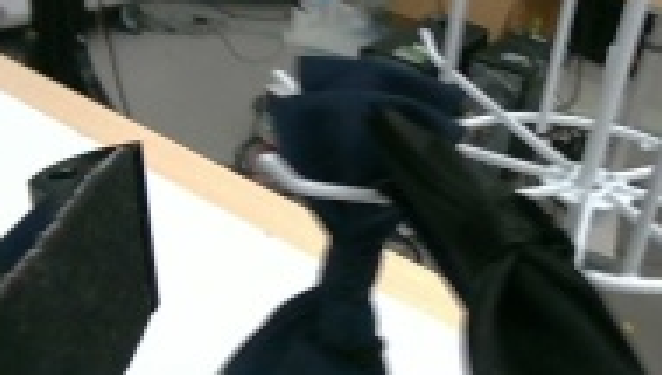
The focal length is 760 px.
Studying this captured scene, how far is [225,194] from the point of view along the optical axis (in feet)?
1.950

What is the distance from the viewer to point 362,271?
21.0 centimetres

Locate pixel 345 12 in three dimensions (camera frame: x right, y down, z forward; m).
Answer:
(0.057, -0.658, 2.828)

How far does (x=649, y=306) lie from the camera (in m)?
1.584

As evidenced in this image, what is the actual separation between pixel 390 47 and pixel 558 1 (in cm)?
125.5

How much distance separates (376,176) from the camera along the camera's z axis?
19.5 cm

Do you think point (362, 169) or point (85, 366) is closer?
point (85, 366)

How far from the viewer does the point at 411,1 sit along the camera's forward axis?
267.4 cm

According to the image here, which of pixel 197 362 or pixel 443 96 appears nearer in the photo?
pixel 443 96

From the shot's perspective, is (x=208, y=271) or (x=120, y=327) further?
(x=208, y=271)

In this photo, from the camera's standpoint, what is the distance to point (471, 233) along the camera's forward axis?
169mm

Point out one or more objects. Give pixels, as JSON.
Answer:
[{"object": "bow tie", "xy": [457, 275]}]

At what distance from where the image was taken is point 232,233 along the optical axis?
0.533 m

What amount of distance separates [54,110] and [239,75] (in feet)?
5.662

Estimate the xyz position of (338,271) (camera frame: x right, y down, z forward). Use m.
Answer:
(0.002, 0.023, 0.211)

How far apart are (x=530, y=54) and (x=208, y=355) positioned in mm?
1584

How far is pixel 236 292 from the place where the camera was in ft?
1.577

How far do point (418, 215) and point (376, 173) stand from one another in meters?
0.018
